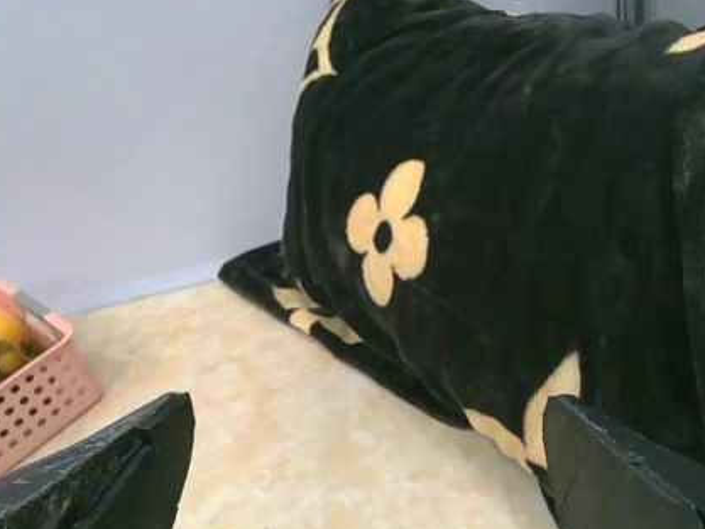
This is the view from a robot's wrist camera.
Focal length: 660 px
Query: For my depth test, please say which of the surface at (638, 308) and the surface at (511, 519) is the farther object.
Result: the surface at (511, 519)
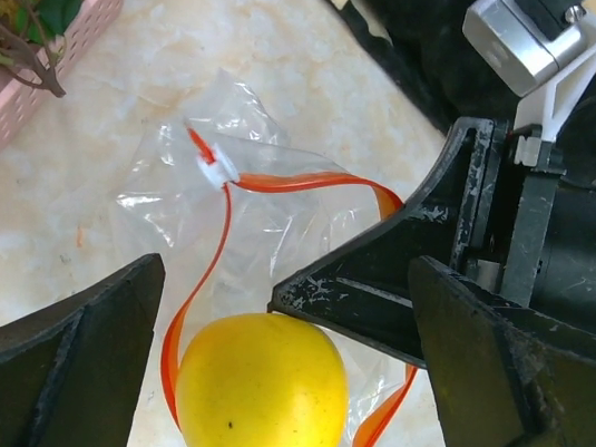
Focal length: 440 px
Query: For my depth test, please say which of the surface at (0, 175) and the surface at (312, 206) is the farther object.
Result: the surface at (312, 206)
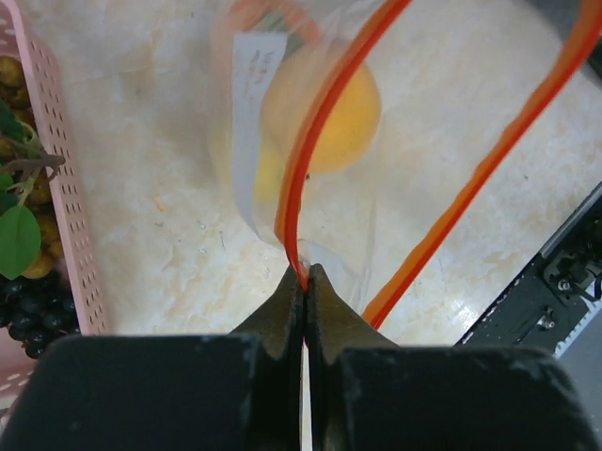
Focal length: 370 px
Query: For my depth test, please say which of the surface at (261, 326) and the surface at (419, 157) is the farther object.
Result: the surface at (419, 157)
